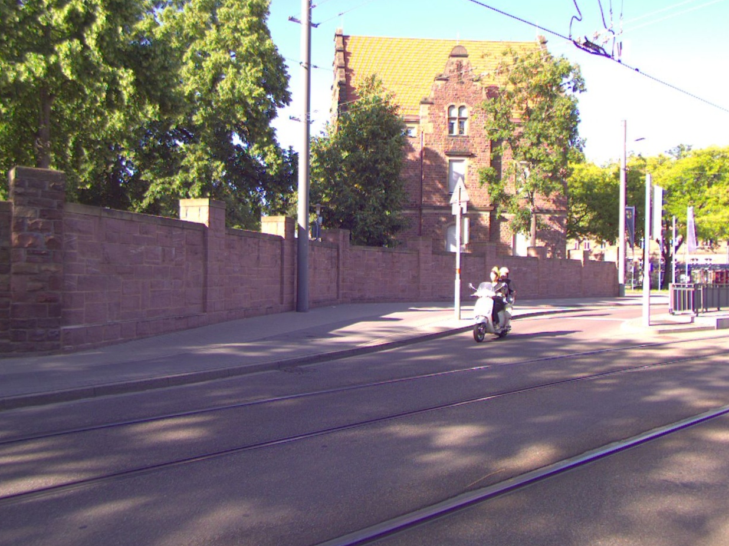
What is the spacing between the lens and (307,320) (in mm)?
13932

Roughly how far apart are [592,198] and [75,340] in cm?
5966

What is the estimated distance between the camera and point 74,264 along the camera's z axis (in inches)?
352

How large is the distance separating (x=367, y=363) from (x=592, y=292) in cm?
2912

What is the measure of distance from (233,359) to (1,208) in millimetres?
4109

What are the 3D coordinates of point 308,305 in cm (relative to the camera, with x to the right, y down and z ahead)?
(-174, 96, 1764)

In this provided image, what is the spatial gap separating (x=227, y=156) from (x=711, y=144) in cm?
4097

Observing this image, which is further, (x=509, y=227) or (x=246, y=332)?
(x=509, y=227)

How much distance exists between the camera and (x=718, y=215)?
4870cm

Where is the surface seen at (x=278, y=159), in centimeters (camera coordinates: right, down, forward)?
(-483, -607, 3195)

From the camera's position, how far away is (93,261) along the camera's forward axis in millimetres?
9390

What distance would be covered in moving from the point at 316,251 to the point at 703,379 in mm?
12589

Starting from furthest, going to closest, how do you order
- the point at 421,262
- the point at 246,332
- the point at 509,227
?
1. the point at 509,227
2. the point at 421,262
3. the point at 246,332

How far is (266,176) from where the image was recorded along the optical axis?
1488 inches

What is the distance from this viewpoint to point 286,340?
35.1ft

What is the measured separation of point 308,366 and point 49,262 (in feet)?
14.1

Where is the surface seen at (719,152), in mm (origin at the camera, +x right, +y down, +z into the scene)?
(29624, -9699, 51865)

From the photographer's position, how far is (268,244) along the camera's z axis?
15.9 metres

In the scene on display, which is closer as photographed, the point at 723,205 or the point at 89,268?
the point at 89,268

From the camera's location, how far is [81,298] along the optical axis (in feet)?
30.0

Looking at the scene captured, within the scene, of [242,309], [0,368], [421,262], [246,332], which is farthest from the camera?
[421,262]

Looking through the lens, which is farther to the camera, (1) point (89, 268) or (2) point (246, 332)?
(2) point (246, 332)

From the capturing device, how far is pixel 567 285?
34.3m
